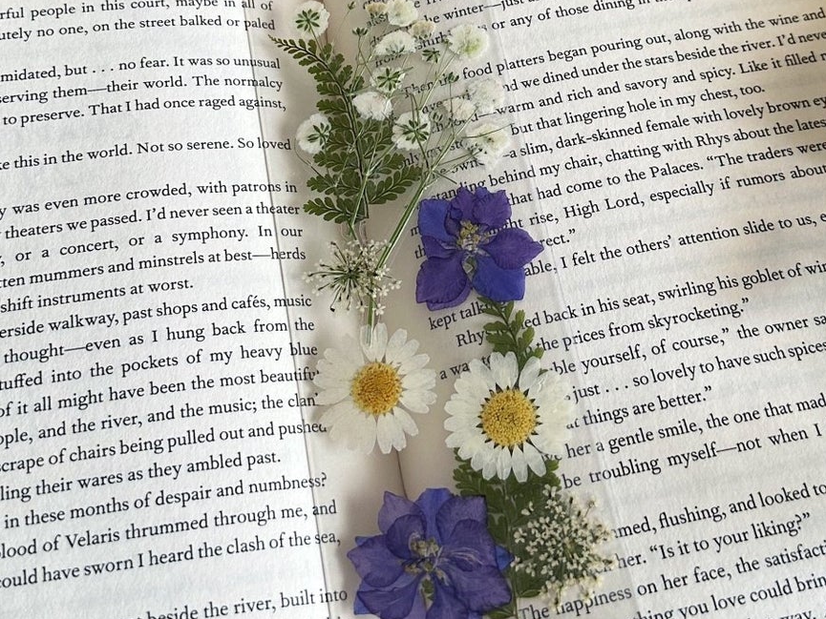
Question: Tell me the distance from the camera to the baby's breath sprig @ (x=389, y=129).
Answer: It's 17.8 inches away.

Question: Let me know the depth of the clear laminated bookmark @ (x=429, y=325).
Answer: Its depth is about 17.2 inches.

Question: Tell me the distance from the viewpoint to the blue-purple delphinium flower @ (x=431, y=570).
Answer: Approximately 16.2 inches.

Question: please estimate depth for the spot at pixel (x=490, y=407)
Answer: It's about 16.8 inches away.

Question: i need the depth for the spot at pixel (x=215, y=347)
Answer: It's roughly 16.8 inches from the lens.

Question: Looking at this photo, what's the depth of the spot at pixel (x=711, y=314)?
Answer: The spot at pixel (x=711, y=314) sits about 17.2 inches away.

